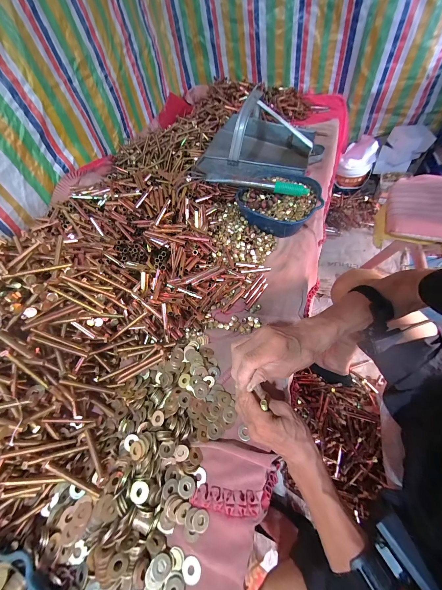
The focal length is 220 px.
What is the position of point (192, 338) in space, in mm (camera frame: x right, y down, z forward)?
(-63, 94, 487)

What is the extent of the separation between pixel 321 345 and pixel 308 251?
1.150 ft

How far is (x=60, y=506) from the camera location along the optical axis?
0.339m

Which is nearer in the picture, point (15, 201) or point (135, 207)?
point (135, 207)

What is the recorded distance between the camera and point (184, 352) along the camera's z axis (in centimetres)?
46.2

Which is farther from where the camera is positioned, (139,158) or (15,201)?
(139,158)

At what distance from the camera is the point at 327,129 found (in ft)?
3.425

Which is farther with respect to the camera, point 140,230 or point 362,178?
point 362,178

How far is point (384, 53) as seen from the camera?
3.820 feet

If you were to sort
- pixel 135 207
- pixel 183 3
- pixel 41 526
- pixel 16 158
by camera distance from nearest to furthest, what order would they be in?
pixel 41 526 < pixel 135 207 < pixel 16 158 < pixel 183 3

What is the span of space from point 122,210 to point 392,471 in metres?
0.922

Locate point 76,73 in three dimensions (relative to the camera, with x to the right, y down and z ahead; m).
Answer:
(-0.553, -0.847, 0.857)

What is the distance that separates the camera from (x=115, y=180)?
0.689 m

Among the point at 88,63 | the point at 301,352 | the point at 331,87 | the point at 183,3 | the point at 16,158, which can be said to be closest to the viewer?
the point at 301,352

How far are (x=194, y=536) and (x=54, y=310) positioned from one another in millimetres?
426

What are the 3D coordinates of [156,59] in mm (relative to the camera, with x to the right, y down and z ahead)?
(-331, -1208, 1149)

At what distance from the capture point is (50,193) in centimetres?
88.3

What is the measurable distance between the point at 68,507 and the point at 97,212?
0.663m

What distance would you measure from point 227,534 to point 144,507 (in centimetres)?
12.4

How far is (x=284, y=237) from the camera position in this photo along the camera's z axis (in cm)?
62.6

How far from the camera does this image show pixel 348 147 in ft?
4.847

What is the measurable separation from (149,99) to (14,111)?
0.716 metres

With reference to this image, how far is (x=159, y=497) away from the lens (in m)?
0.329
